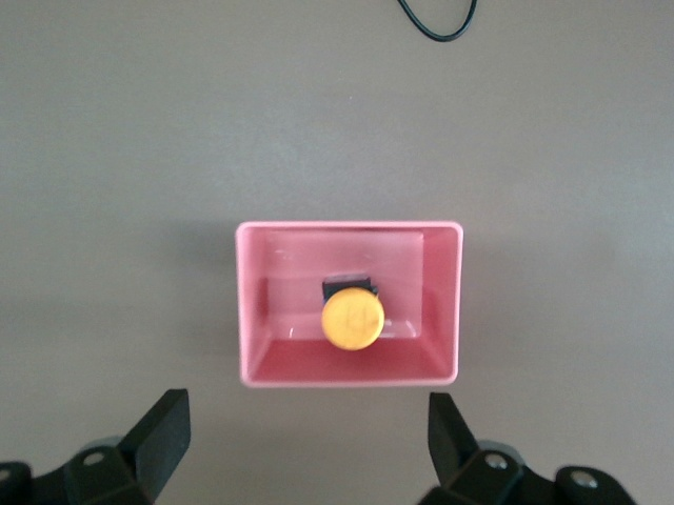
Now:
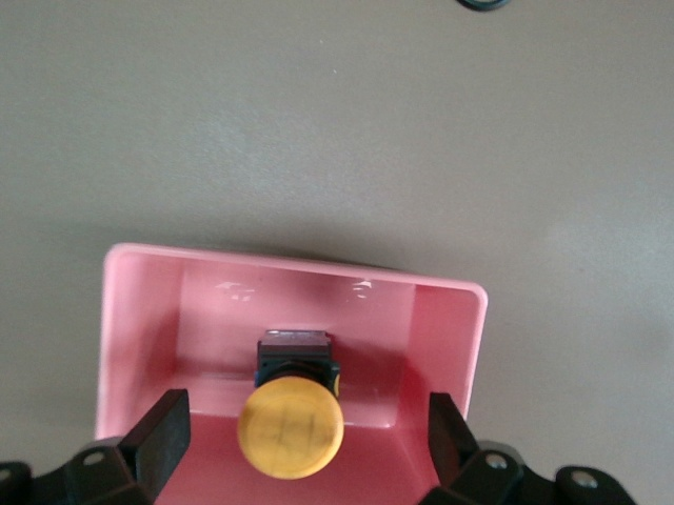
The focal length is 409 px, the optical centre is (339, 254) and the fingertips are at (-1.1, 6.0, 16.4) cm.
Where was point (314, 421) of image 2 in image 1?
[366, 311]
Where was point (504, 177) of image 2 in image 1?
[476, 154]
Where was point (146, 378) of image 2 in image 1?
[258, 310]
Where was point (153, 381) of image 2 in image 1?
[260, 314]
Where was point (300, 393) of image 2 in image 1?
[356, 296]
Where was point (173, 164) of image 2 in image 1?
[251, 174]
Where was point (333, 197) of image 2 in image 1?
[359, 182]
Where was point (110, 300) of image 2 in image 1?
[241, 257]
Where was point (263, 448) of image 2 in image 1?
[339, 331]
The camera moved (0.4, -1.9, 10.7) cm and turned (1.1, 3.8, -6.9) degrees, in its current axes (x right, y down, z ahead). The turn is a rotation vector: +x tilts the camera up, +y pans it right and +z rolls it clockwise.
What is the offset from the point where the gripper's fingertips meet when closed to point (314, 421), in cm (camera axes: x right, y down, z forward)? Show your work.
Match in image 1: (366, 311)
Lens distortion: small
With the camera's turn undone = (366, 311) rotated by (-1.1, -3.8, 6.9) degrees = (331, 320)
Disparity in y = 320 - 421 = -101 px
Pixels from centre = 320 - 254 = 66 px
Depth = (focal length · move down - pixels from centre · move ahead) / disparity = (409 · (-1.9) - 66 · 10.7) / (-101) = (-777.1 - 706.2) / (-101) = -1483.3 / (-101) = 14.7 cm
Right of the camera = (x - centre x) · depth / focal length = (314 - 339) · 14.7 / 409 = -0.9 cm
Down from the camera = (y - centre y) · depth / focal length = (421 - 254) · 14.7 / 409 = 6.0 cm
From the fingertips = (right, down, depth) - fingertips = (-0.9, 6.0, 14.7) - (-1.1, 6.0, 16.4) = (0.2, 0.0, -1.7) cm
Would closing now pinch that exact spot? yes
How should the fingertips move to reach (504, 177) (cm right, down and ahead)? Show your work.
Match in image 1: (476, 154)
Lens distortion: small
With the camera's turn undone = (476, 154) rotated by (-1.1, -3.8, 6.9) degrees = (456, 179)
Disparity in x = 456 - 504 = -48 px
Pixels from centre = 456 - 339 = 117 px
Depth = (focal length · move right - pixels from centre · move ahead) / disparity = (409 · 0.4 - 117 · 10.7) / (-48) = (163.6 - 1251.9) / (-48) = -1088.3 / (-48) = 22.7 cm
Right of the camera = (x - centre x) · depth / focal length = (504 - 339) · 22.7 / 409 = 9.2 cm
Down from the camera = (y - centre y) · depth / focal length = (177 - 254) · 22.7 / 409 = -4.3 cm
From the fingertips = (right, down, depth) - fingertips = (9.2, -4.3, 22.7) - (-1.1, 6.0, 16.4) = (10.3, -10.3, 6.3) cm
Would closing now pinch that exact spot? no
